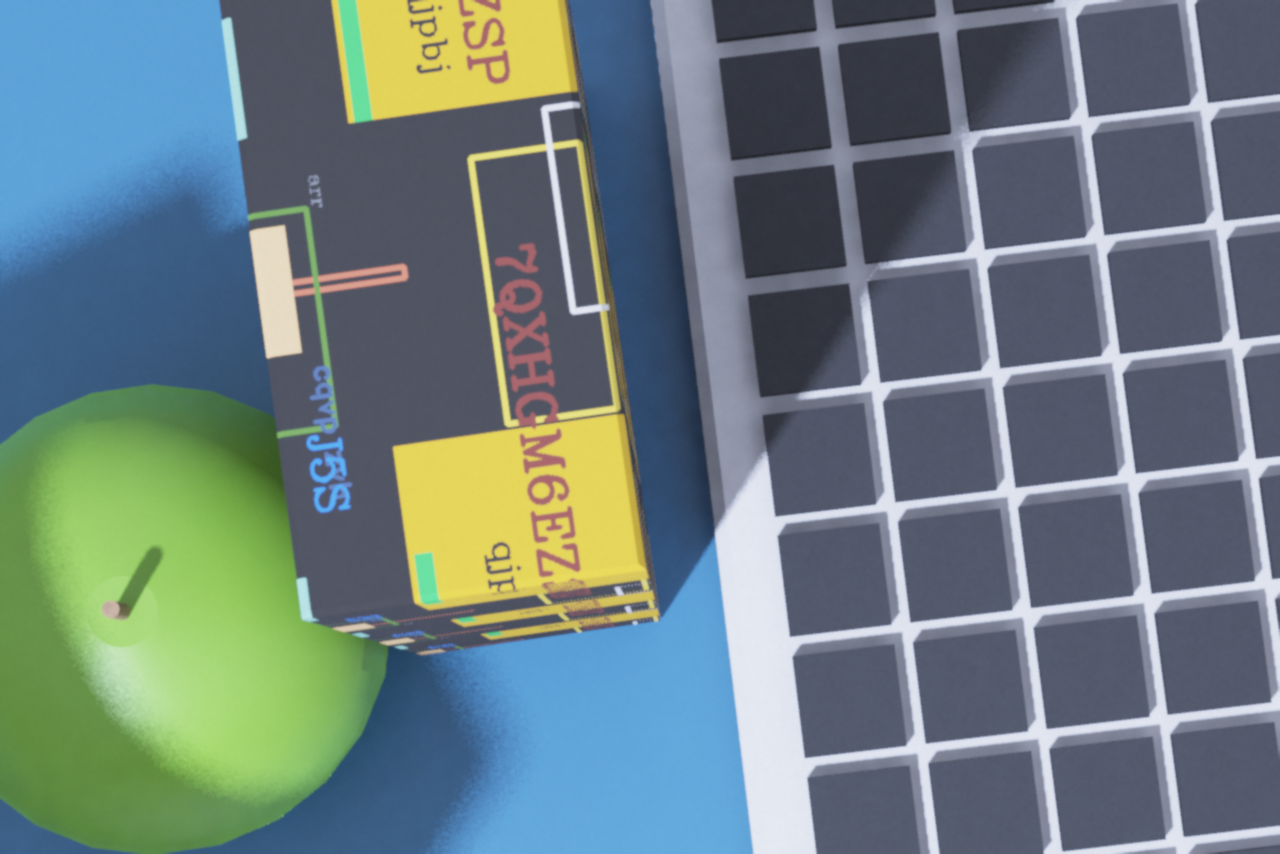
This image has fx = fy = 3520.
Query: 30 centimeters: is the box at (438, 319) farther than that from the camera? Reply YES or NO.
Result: YES
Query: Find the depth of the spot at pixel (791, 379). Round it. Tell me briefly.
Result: Maybe 55 centimeters.
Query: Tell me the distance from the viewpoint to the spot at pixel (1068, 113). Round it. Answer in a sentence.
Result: It's 56 centimeters away.
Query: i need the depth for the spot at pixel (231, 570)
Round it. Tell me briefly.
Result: Maybe 51 centimeters.
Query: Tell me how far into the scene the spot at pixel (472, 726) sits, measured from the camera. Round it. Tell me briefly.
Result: Roughly 57 centimeters from the viewpoint.
